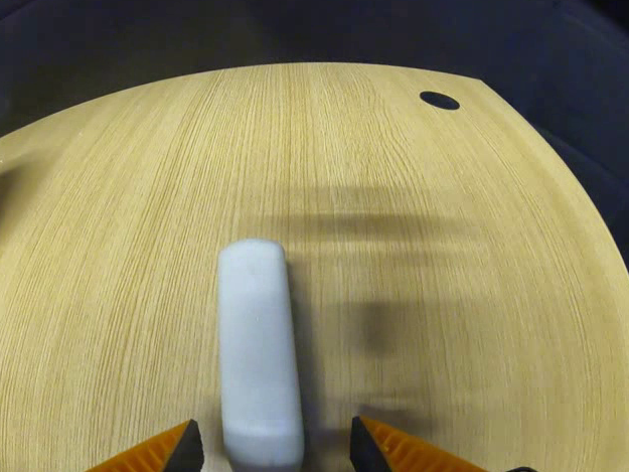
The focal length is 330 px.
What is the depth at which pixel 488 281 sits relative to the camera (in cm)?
17.6

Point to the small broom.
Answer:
[258,363]

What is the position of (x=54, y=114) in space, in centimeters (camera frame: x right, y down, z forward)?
(-42.9, -27.6, 39.2)

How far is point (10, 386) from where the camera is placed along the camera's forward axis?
0.12 meters

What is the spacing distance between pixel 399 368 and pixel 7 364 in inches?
10.25

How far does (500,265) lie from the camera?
18.3 cm

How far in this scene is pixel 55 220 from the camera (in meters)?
0.21

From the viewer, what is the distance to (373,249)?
0.19 meters

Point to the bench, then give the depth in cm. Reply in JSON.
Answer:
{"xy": [424, 273], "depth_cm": 17.9}

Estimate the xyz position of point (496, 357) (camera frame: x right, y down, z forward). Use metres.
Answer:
(0.104, 0.069, 0.146)

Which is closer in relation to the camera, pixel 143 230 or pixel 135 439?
pixel 135 439

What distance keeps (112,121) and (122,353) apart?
1.077ft

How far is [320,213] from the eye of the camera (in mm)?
207

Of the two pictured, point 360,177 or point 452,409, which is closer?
point 452,409

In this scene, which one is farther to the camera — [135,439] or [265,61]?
[265,61]

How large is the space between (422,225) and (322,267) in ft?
0.24

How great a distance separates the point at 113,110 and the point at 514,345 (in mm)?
499

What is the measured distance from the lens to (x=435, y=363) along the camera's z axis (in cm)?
14.6

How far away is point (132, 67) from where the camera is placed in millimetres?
360
